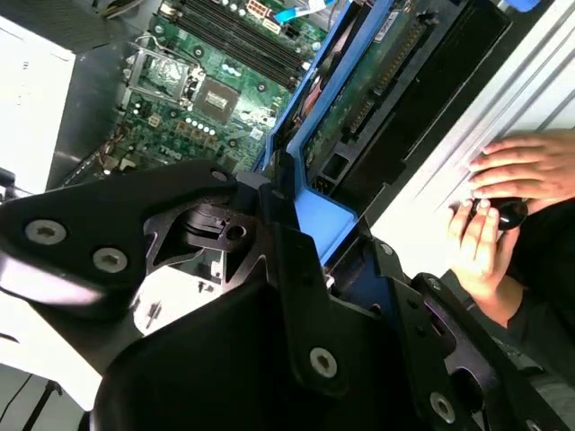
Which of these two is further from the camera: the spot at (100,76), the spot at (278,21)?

The spot at (278,21)

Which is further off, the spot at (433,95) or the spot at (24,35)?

The spot at (24,35)

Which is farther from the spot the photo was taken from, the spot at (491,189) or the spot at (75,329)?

The spot at (491,189)

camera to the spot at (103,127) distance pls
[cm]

About 38.5 centimetres

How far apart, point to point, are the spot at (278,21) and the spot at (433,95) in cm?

About 29.0 centimetres

